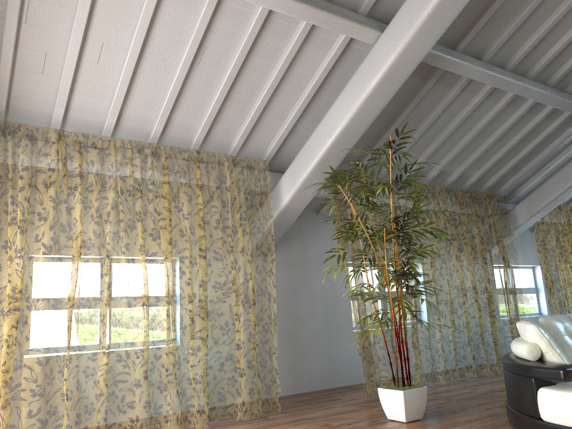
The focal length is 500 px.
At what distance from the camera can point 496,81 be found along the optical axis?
521 cm

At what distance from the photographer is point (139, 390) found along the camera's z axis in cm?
1008

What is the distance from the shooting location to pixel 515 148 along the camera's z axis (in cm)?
692

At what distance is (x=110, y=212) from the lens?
1120 centimetres

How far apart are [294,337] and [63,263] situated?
23.9ft

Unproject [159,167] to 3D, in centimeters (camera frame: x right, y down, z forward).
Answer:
(-276, -103, 1080)

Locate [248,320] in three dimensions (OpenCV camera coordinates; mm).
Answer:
(-729, 2076, 9715)

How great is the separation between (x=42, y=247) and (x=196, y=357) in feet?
13.4

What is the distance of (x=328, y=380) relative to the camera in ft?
20.5

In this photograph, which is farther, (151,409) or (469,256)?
(469,256)

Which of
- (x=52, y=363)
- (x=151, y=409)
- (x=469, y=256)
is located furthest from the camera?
(x=469, y=256)

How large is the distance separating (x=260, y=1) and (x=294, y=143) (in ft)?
6.52

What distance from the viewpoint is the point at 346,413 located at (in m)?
4.65

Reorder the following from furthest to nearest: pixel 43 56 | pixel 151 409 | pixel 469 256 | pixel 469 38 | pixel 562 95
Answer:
pixel 469 256
pixel 151 409
pixel 562 95
pixel 469 38
pixel 43 56

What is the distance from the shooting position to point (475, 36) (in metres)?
4.96

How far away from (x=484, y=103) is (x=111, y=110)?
4.20 meters

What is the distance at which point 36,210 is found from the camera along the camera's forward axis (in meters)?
11.0

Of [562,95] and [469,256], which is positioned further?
[469,256]

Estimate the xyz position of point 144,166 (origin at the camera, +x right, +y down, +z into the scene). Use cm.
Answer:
(-315, -108, 1103)

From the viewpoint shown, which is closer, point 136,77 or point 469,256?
point 136,77

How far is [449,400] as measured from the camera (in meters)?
5.01

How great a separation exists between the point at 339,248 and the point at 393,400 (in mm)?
1412

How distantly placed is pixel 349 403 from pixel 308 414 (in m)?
0.67
